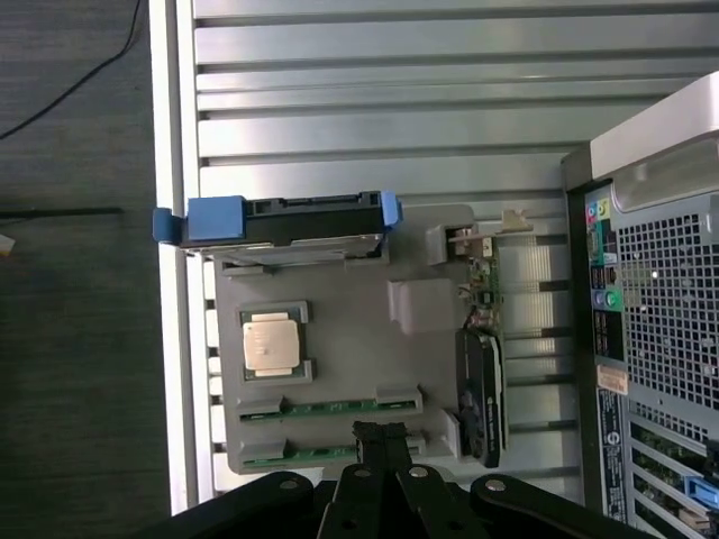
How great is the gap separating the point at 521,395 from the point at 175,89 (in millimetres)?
395

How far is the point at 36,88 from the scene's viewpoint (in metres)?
1.231

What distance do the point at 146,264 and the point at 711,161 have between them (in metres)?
1.236

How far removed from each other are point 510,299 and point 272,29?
0.309 metres

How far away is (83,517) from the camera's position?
1.173 meters

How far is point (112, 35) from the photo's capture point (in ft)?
4.060

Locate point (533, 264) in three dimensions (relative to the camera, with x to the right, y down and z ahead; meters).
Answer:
(0.149, -0.009, 0.378)

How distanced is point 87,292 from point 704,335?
1.337m

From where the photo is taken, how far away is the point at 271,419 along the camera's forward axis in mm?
333

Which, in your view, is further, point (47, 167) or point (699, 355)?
point (47, 167)

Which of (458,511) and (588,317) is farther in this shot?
(588,317)

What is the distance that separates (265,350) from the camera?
34.8 cm

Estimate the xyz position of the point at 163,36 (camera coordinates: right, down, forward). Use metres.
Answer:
(-0.166, -0.203, 0.373)

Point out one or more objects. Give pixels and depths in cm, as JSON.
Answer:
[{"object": "square silver processor", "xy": [273, 341], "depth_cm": 34.8}, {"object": "upright card", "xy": [482, 392], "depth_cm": 29.3}, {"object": "blue label", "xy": [216, 219], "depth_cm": 21.1}]

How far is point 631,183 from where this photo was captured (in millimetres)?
304

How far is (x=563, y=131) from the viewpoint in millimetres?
381

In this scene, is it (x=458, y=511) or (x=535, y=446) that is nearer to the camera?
(x=458, y=511)

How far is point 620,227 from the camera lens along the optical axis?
0.318 meters
